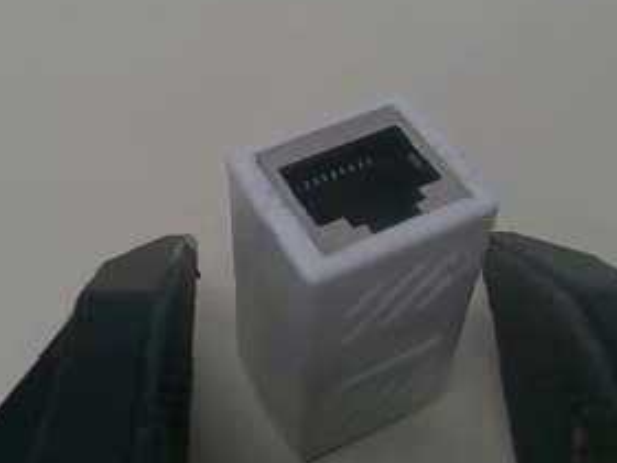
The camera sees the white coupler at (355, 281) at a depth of 0.078 meters.
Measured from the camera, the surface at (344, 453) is 0.099 meters away.
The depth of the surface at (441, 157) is 0.090 meters.
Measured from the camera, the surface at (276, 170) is 0.086 meters away.
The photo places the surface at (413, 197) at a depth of 0.087 meters.
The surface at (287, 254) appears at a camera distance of 0.076 meters.
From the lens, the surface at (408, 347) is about 0.091 meters away.
